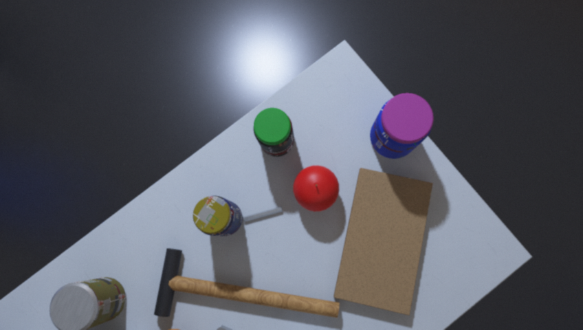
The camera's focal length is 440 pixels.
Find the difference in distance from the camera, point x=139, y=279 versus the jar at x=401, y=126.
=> roughly 10.6 centimetres
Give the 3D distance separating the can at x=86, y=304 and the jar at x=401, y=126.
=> roughly 53.9 centimetres
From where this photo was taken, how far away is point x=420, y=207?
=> roughly 74.6 centimetres
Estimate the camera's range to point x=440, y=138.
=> roughly 145.6 centimetres
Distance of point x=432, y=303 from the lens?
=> roughly 74.1 centimetres
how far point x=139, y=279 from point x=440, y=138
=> roughly 105.9 centimetres
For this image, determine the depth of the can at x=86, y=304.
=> roughly 65.8 centimetres
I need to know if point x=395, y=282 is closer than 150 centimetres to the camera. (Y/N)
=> Y
